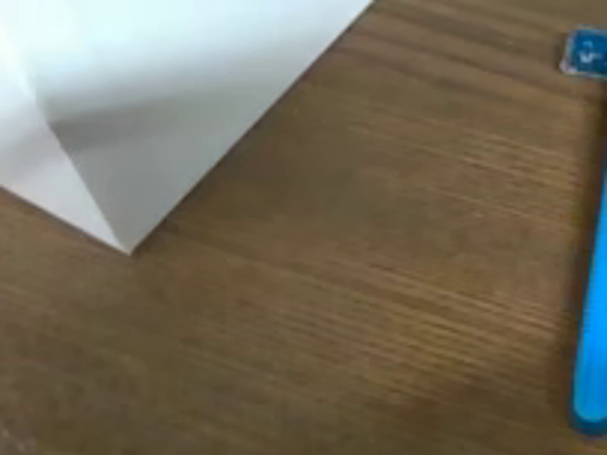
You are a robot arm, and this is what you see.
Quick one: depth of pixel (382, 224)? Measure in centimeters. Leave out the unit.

24.2

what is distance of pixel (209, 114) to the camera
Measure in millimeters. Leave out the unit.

249

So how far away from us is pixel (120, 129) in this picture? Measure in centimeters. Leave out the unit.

22.7

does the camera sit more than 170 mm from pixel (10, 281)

Yes

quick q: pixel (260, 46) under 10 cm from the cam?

No

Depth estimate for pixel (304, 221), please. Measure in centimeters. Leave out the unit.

24.6

